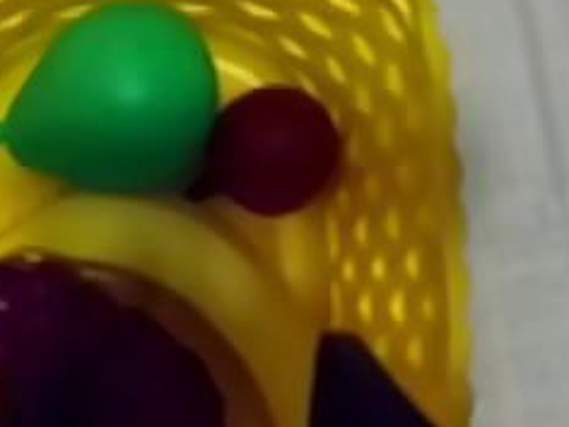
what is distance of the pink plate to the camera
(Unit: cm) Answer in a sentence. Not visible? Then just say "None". None
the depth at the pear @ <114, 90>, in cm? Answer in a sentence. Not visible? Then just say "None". The estimated depth of the pear @ <114, 90> from the camera is 29.6 cm.
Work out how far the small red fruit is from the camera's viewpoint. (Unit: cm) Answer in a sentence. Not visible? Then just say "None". The small red fruit lies at roughly 31.6 cm from the camera.
